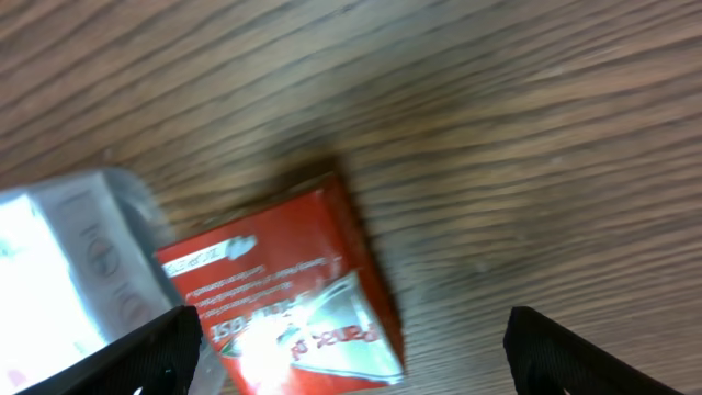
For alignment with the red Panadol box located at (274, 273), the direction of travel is left.
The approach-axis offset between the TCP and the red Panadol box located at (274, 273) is 0.038 m.
